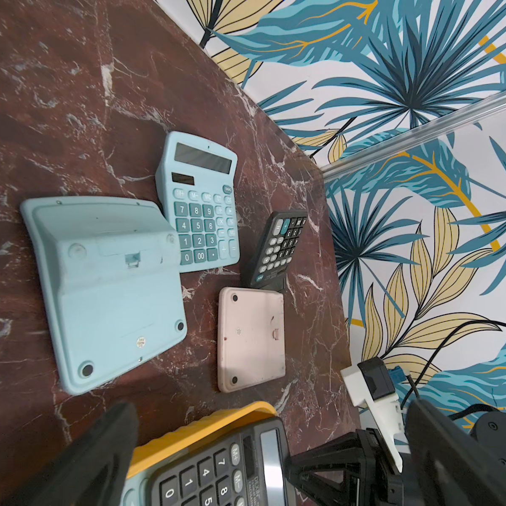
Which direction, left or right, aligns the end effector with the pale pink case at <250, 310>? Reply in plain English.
That's left.

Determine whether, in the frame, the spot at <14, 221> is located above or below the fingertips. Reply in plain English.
In the frame, the spot at <14, 221> is above the fingertips.

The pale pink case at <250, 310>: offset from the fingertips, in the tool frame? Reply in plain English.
Move 27 mm to the left, 151 mm down and 248 mm forward.

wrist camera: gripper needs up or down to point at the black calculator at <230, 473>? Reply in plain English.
I'd say down.

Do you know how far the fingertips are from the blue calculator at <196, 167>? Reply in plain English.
The blue calculator at <196, 167> is 306 mm away.

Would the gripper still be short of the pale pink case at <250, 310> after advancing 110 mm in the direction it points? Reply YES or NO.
YES.

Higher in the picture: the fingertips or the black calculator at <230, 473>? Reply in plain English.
In the picture, the fingertips appear higher than the black calculator at <230, 473>.

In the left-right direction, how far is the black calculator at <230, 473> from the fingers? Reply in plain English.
My estimate is 37 mm to the left.

